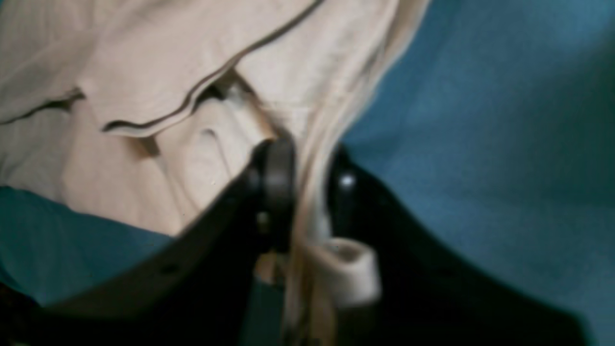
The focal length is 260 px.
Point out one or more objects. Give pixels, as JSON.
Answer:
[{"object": "T-shirt", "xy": [144, 72]}]

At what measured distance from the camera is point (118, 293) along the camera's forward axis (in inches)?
1.96

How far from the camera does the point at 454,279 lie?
0.054m

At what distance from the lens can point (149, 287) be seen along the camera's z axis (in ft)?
0.170
